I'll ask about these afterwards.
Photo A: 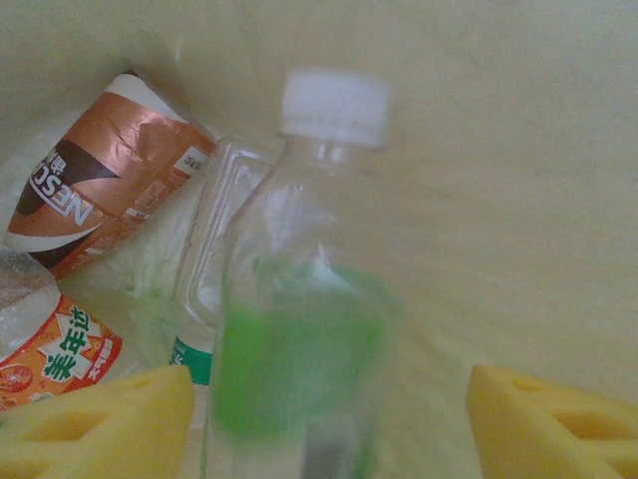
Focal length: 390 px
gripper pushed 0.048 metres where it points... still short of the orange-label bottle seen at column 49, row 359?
Yes.
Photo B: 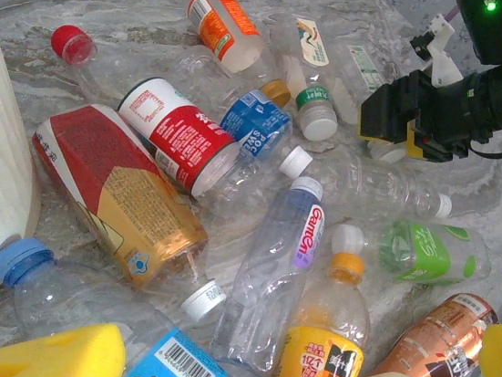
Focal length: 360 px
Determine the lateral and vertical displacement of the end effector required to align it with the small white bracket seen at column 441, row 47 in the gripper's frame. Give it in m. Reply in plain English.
To line the gripper up with the small white bracket seen at column 441, row 47, it should move 0.146 metres to the right and 0.065 metres up.
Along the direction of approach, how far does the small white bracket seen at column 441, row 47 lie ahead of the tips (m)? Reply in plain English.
Moving straight along its axis, the tool tip reaches the level of the small white bracket seen at column 441, row 47 after 0.338 metres.
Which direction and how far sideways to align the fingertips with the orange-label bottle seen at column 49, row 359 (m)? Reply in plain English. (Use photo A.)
The TCP must translate sideways to align with the orange-label bottle seen at column 49, row 359, by 0.125 metres to the left.
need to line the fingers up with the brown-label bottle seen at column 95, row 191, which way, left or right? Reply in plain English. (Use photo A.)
The side of the gripper that the brown-label bottle seen at column 95, row 191 is on is the left.
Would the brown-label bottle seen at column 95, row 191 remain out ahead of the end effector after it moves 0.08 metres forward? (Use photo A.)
Yes.
